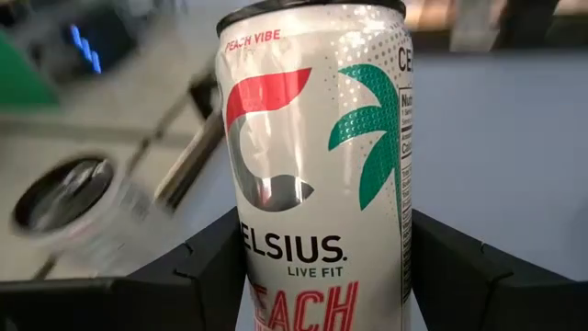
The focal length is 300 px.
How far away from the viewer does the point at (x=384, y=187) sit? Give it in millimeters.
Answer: 75 mm
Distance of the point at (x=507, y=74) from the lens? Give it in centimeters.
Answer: 40.6 cm
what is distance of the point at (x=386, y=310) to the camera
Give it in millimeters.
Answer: 83 mm
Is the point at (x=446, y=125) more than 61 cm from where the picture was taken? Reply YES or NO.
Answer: NO
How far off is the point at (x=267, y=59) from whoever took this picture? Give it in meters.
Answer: 0.068 m
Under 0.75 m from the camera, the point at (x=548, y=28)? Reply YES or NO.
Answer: YES
